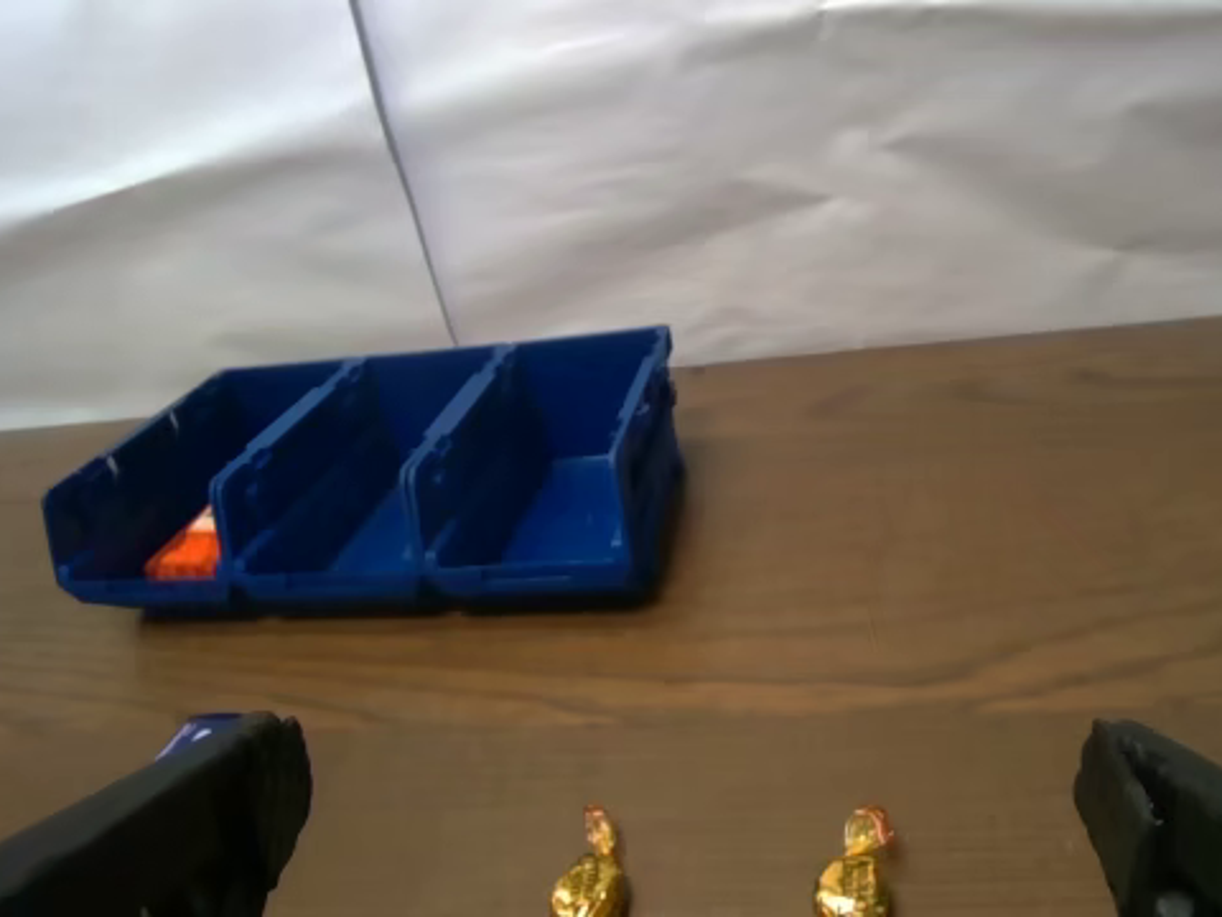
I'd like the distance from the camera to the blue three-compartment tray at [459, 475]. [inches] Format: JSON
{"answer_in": 15.8}
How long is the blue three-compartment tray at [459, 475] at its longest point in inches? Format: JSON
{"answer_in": 12.5}
